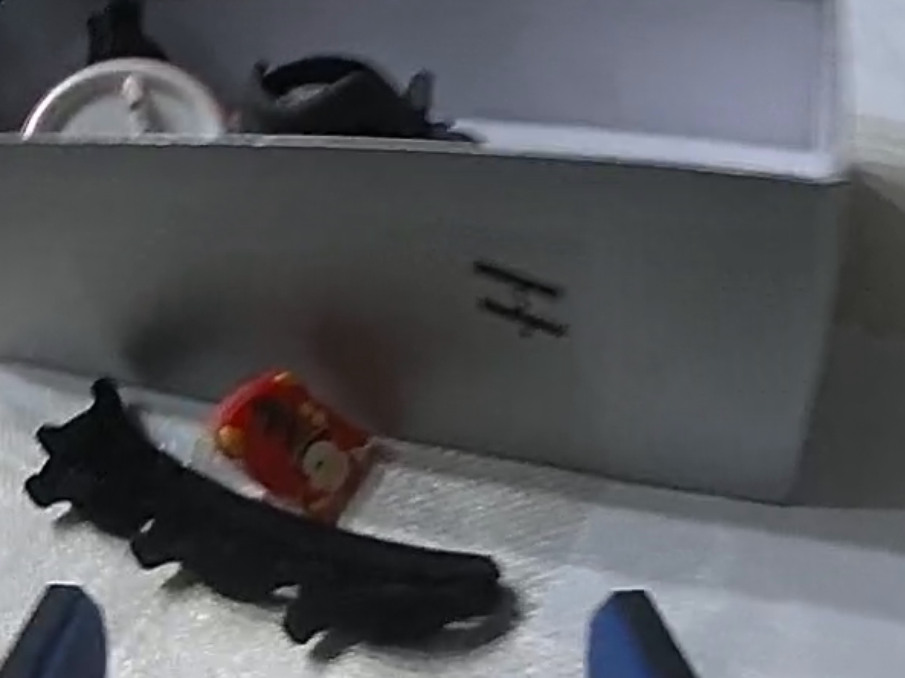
teleop here, will the small red trinket seen at 293,442 fit between the pads at 1.3 inches open?
yes
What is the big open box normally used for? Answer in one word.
Storage
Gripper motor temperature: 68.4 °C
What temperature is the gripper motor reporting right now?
The gripper motor is reporting 68.4 °C.
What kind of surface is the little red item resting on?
It is resting on a pale, whitish surface with a slightly textured look.
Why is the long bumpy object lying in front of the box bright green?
It isn't green; the long bumpy object in front of the box is black.
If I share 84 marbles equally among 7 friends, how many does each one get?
Each friend gets 12 marbles.
